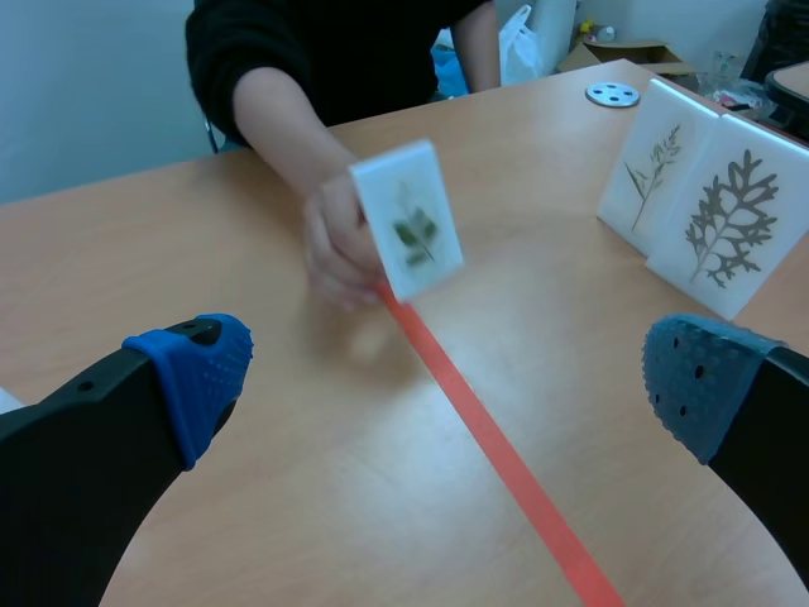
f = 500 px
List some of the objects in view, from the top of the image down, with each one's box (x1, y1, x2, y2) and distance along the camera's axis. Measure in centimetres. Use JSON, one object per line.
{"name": "white plastic bag", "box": [499, 5, 542, 86], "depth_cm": 184.4}
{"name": "cardboard box", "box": [557, 40, 698, 76], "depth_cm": 207.6}
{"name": "red tape strip", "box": [380, 288, 624, 607], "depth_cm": 29.6}

